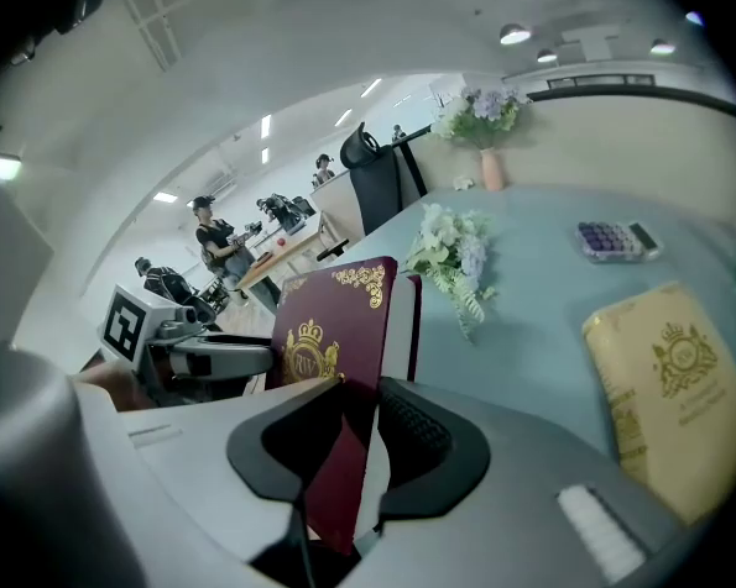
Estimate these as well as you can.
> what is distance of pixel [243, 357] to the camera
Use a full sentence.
Pixel [243, 357] appears at a camera distance of 14.8 cm.
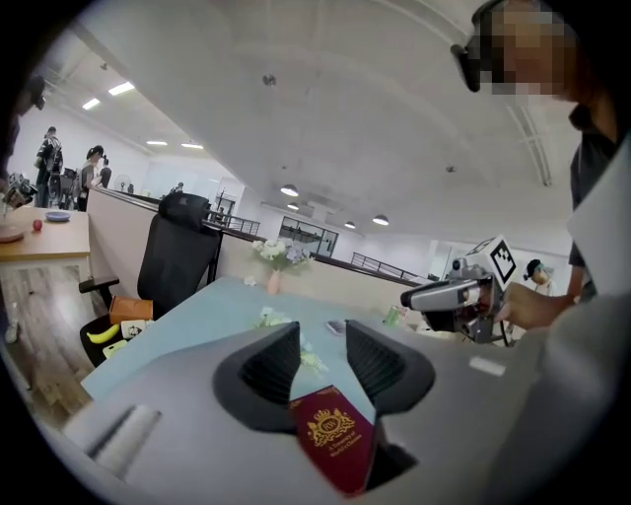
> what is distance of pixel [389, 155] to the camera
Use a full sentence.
Pixel [389, 155] appears at a camera distance of 246.5 cm.
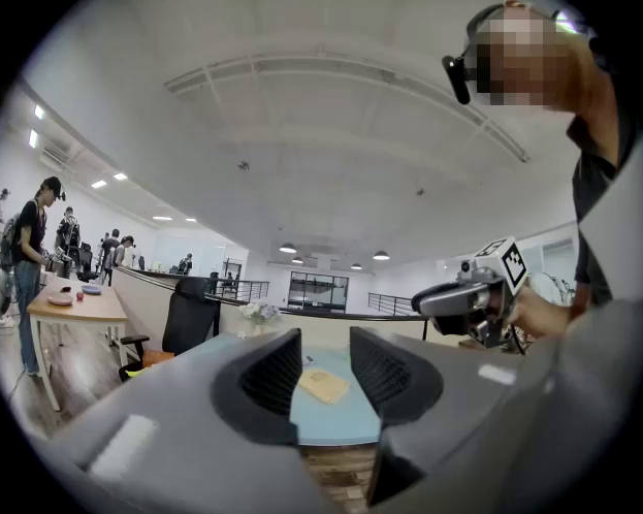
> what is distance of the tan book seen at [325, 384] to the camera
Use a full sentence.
The tan book seen at [325, 384] appears at a camera distance of 58.7 cm.
